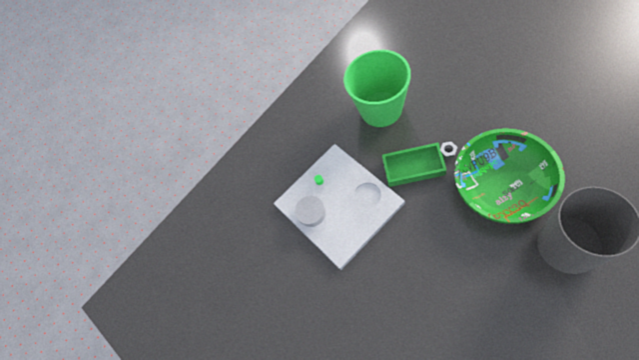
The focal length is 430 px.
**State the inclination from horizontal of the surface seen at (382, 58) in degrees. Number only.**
80

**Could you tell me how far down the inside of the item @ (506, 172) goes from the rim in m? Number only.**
0.033

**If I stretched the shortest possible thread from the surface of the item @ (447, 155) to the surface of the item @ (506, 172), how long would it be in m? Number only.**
0.015

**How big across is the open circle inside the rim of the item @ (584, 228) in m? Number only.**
0.070

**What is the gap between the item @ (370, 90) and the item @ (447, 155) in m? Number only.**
0.074

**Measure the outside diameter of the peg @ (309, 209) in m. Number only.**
0.040

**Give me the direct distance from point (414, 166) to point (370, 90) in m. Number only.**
0.136

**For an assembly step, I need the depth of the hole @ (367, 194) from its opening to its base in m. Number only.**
0.005

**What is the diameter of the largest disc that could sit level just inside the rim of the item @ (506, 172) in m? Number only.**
0.114

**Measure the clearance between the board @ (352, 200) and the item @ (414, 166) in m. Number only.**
0.004

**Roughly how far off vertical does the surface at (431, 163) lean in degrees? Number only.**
90

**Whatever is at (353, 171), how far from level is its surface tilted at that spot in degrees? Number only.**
0

